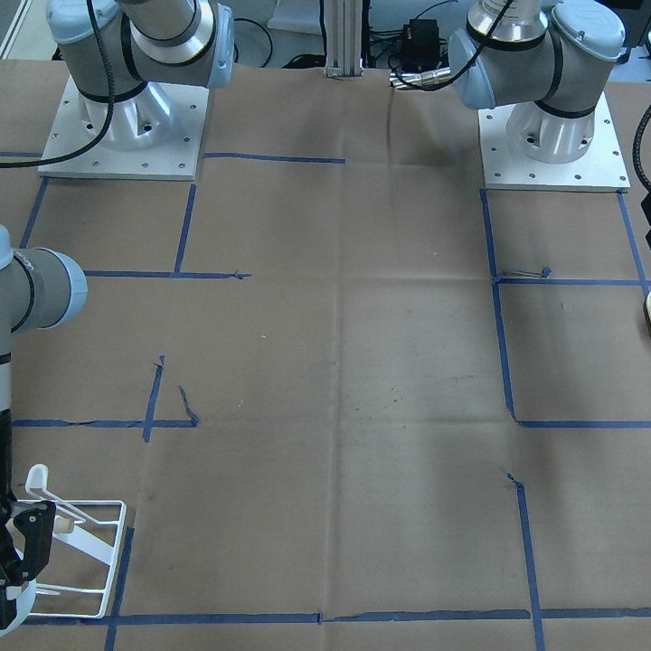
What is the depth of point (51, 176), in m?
1.041
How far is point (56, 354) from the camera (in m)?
0.887
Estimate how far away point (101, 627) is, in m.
0.716
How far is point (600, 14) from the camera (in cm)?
94.8
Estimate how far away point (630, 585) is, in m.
0.767
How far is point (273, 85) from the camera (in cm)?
117.4
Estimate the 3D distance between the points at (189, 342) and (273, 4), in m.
1.927
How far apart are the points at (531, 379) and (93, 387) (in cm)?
61.0
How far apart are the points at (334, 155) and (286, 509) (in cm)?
61.1
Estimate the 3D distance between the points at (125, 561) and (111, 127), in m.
0.691
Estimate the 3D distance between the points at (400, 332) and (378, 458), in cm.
19.8
